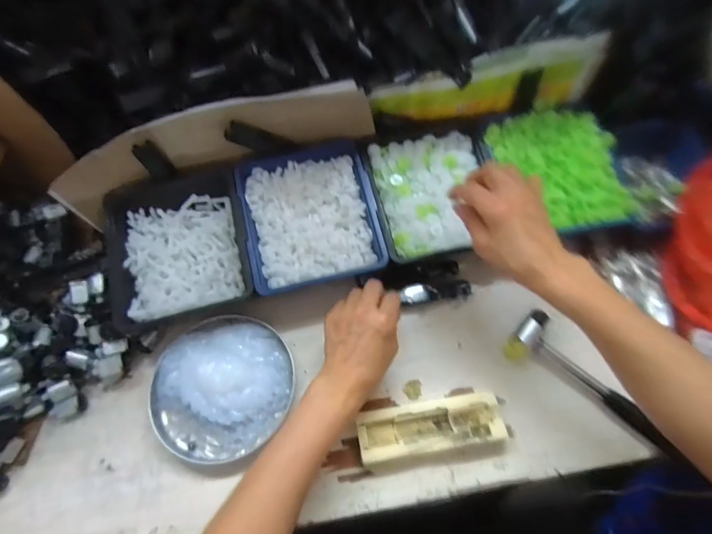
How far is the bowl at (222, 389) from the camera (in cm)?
42.3
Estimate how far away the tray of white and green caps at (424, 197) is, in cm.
48.2
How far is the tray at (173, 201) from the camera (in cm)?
45.9
